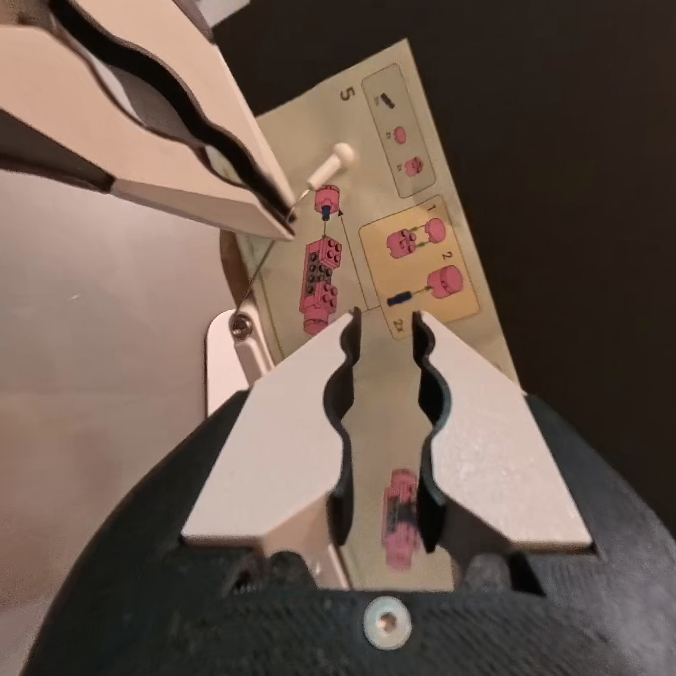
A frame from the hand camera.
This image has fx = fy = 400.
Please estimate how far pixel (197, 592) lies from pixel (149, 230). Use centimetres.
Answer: ~31.6 centimeters.
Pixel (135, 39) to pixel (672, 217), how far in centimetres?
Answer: ~19.0 centimeters.
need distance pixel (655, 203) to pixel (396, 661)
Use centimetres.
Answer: ~16.8 centimeters.
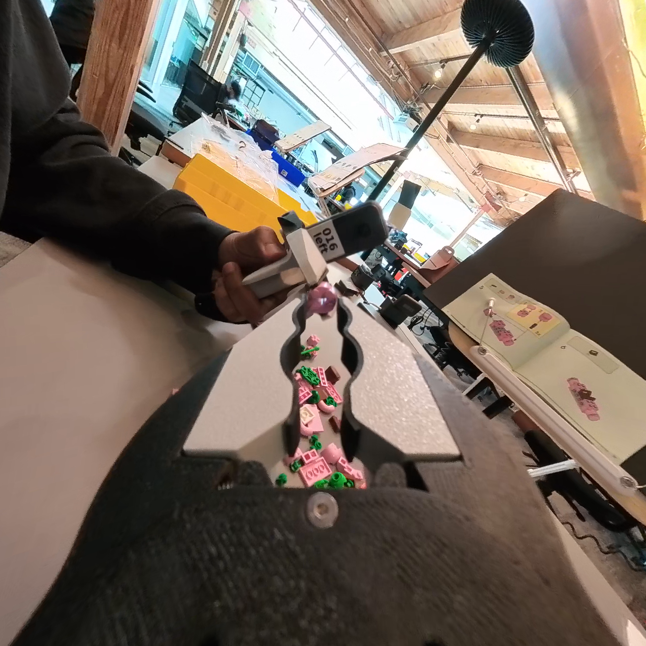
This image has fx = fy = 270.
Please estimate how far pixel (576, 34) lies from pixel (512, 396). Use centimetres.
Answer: ~306.0 centimeters.
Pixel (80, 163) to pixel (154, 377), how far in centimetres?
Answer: ~22.1 centimeters.
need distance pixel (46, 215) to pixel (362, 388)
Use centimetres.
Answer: ~33.5 centimeters.
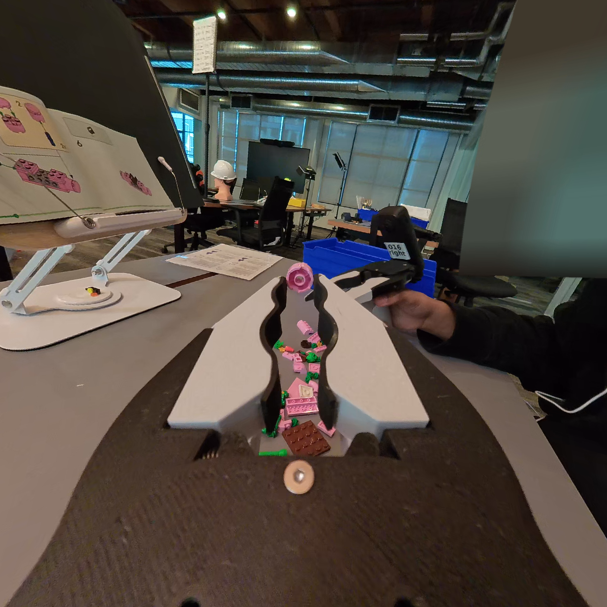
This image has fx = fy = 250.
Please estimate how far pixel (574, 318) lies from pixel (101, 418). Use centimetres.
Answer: ~57.4 centimeters.
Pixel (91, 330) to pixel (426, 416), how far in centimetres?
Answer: ~39.4 centimeters.
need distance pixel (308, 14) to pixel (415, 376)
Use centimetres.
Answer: ~530.6 centimeters.
